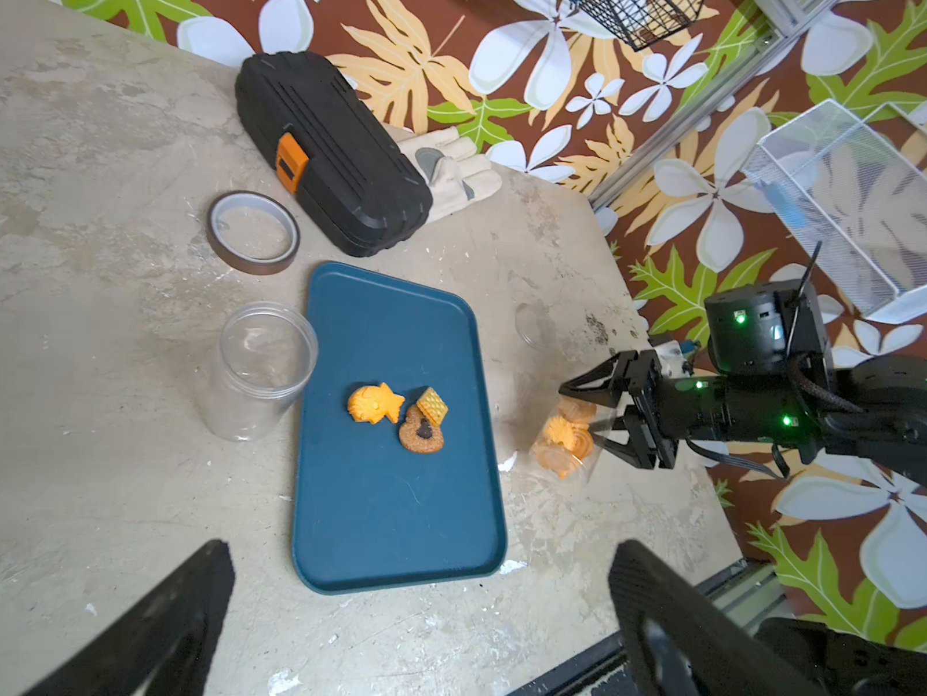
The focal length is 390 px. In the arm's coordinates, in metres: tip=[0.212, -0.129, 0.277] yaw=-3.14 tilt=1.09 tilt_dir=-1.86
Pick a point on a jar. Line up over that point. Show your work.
Jar: at (559, 445)
Spot straight below the gripper: (249, 586)
Gap right in the picture ≈ 0.292 m
Gap up in the picture ≈ 0.130 m
Picture right, in the arm's axes = (cos(yaw), sin(yaw)) = (cos(-3.14), sin(-3.14)) = (-1.000, -0.002)
Picture up, in the arm's axes = (-sin(yaw), cos(yaw)) = (0.002, -1.000)
Move = gap right × picture right + gap up × picture up = 0.292 × (-1.000, -0.002) + 0.130 × (0.002, -1.000) = (-0.292, -0.131) m
Target = tip + move = (0.212, -0.129) + (-0.292, -0.131) = (-0.080, -0.260) m
Length of the move = √((-0.292)² + (-0.131)²) = 0.320 m
Lined up to begin with (within 0.02 m)? 0.320 ≥ 0.02, so no
